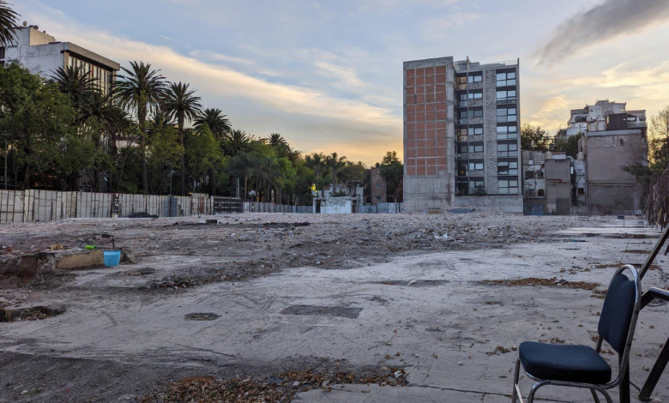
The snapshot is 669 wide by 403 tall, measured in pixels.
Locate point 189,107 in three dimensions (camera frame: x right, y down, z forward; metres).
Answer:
(-17.88, -11.62, 50.34)

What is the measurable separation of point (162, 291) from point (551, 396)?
540 cm

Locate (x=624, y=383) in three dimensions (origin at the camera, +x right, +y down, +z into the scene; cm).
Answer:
(139, 87, 195)

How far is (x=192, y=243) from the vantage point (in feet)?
42.2

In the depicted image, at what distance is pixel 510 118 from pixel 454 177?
12.0 metres

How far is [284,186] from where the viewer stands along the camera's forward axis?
67688mm

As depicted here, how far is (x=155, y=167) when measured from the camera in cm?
4900

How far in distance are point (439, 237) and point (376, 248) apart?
10.3 ft

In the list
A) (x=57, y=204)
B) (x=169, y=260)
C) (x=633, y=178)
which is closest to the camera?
(x=169, y=260)

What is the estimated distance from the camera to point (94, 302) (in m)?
5.63

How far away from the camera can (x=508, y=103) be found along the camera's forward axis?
60188 mm

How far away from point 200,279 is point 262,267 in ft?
5.13

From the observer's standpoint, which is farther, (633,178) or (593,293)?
(633,178)

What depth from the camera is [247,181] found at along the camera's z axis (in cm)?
6309

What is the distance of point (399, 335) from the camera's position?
398cm

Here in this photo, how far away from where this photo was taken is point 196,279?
698 cm

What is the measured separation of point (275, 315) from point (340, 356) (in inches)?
58.9

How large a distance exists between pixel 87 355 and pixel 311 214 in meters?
35.3

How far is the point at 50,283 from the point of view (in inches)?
270

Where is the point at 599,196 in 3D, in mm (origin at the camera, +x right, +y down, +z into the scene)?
(36069, -641, 55281)

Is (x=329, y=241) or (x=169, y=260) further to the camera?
(x=329, y=241)

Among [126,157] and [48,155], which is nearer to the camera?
[48,155]

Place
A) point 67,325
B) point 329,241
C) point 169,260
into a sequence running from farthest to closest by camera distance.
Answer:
1. point 329,241
2. point 169,260
3. point 67,325
